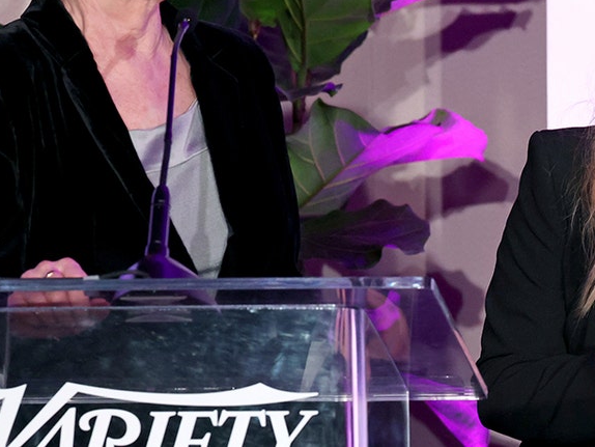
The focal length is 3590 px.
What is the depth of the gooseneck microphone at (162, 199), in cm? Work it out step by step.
Edge pixels: (180, 22), (185, 278)
Physical size across the line of sight ≈ 23.6 cm
Apparent size = √((185 − 180)² + (278 − 22)²) = 256 px
Distance = focal length × physical size ÷ apparent size = 3590 × 23.6 ÷ 256 = 331.0 cm
